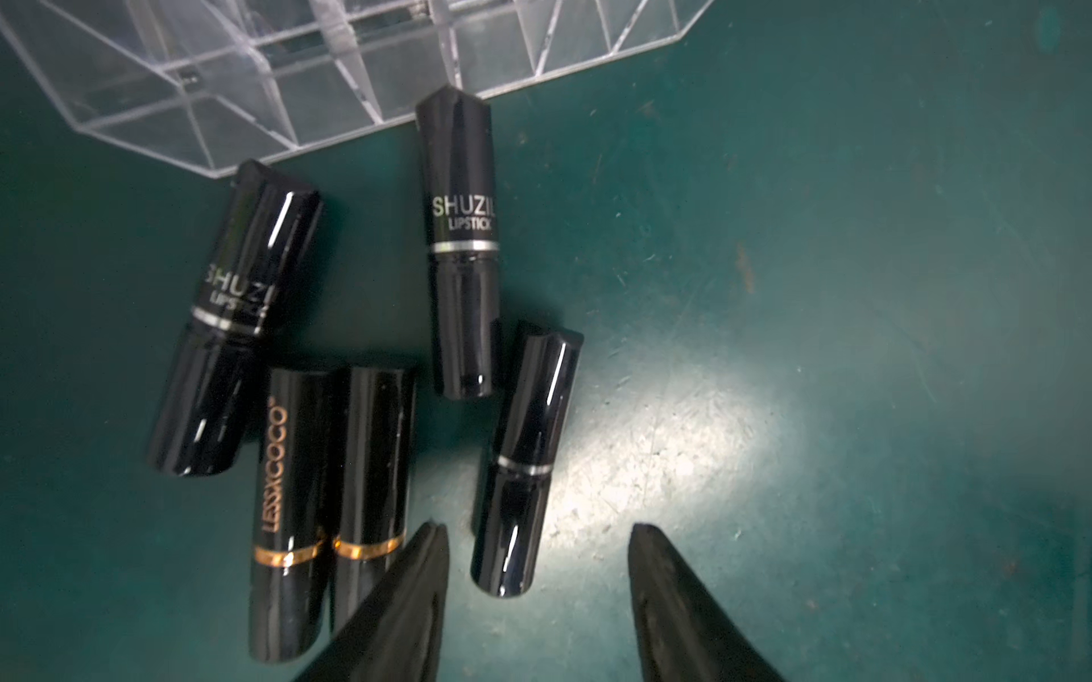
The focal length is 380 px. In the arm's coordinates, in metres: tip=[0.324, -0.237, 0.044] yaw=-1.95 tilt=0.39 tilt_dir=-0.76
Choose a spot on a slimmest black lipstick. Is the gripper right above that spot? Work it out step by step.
Slimmest black lipstick: at (525, 449)
Going straight down, the gripper lands at: (532, 512)
Offset right in the picture: about -0.002 m
Offset up in the picture: about 0.018 m
Picture right, in the arm's axes = (cos(yaw), sin(yaw)) = (cos(-1.95), sin(-1.95)) = (-0.370, -0.929)
Picture up, in the arm's axes = (-sin(yaw), cos(yaw)) = (0.929, -0.370)
Move = offset right * picture right + offset up * picture up = -0.002 * (-0.370, -0.929) + 0.018 * (0.929, -0.370) = (0.017, -0.005) m
Target = tip + move = (0.324, -0.237) + (0.017, -0.005) = (0.341, -0.242) m
Length of the move = sqrt(0.017^2 + (-0.005)^2) = 0.018 m
Lined up (within 0.02 m)? 0.018 < 0.02, so yes
